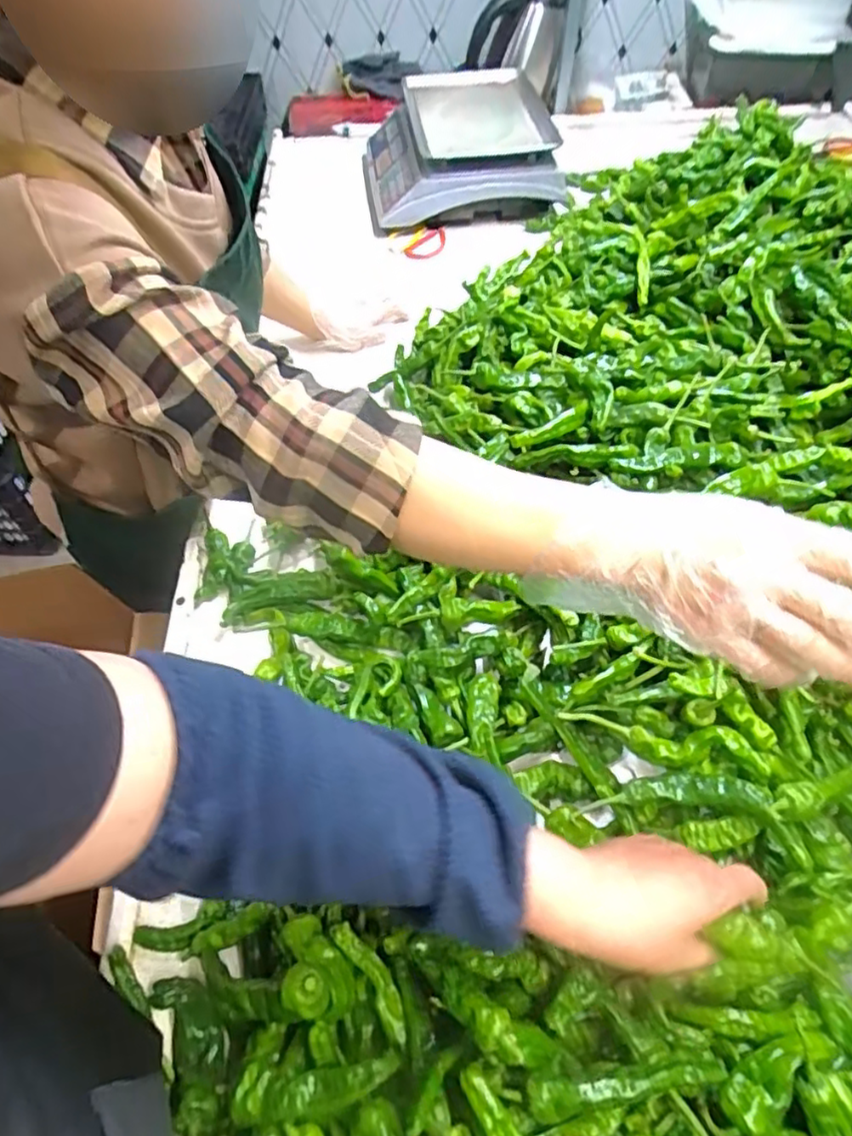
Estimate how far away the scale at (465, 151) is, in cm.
115.1
